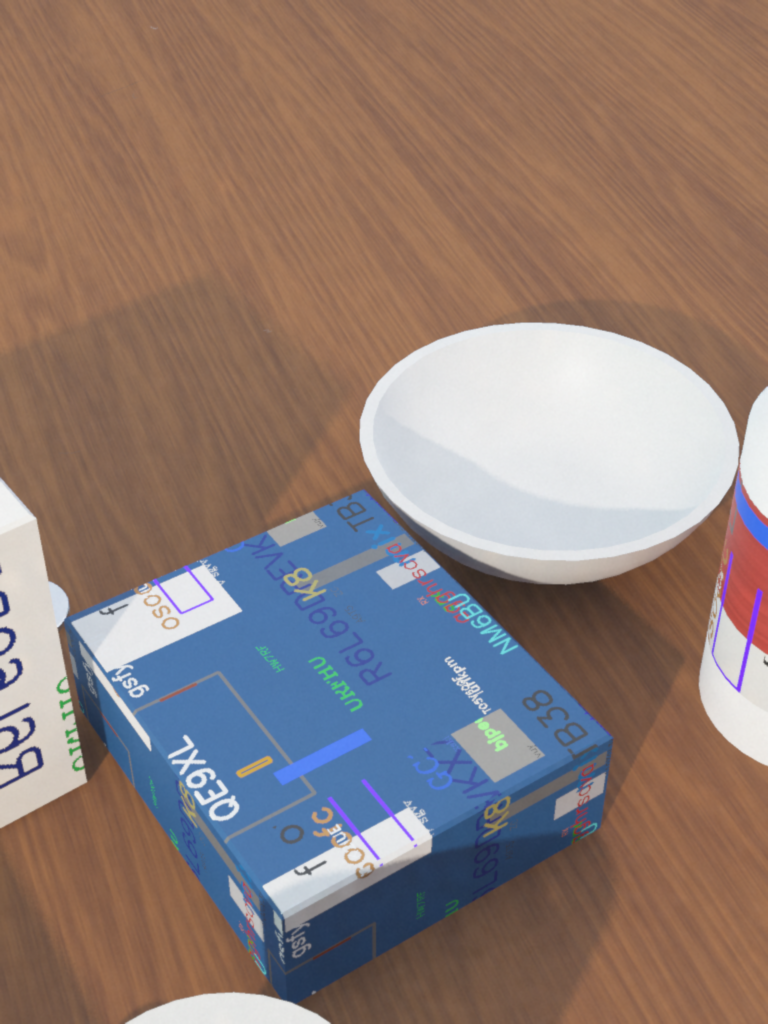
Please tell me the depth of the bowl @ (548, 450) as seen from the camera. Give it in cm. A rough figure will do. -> 40 cm
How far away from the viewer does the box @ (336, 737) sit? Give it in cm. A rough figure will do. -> 30 cm
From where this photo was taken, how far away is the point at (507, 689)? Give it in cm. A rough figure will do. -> 31 cm
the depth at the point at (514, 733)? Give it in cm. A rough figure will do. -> 30 cm
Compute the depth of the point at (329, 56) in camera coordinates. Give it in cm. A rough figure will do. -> 58 cm
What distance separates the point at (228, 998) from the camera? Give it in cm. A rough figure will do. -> 23 cm
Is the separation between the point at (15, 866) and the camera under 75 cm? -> yes
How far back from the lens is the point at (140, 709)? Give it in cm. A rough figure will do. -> 30 cm
